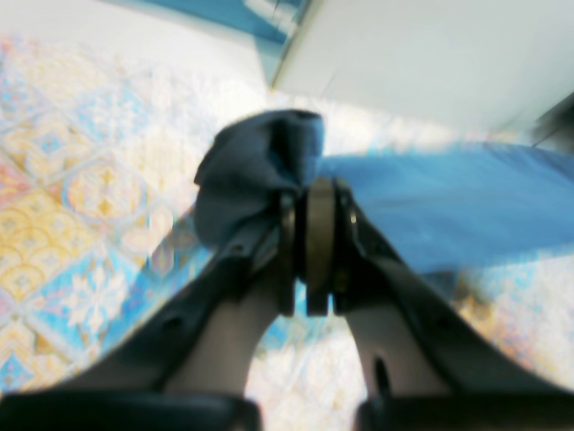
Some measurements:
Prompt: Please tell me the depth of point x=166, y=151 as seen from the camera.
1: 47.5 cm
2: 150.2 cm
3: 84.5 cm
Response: 1

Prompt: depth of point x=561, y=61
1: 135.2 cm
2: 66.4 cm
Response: 2

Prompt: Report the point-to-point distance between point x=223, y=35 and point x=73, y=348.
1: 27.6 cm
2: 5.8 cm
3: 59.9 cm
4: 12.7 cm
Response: 3

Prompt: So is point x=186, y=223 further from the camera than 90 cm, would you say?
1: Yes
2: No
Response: 2

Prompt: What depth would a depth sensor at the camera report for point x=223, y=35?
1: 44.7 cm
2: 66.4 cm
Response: 2

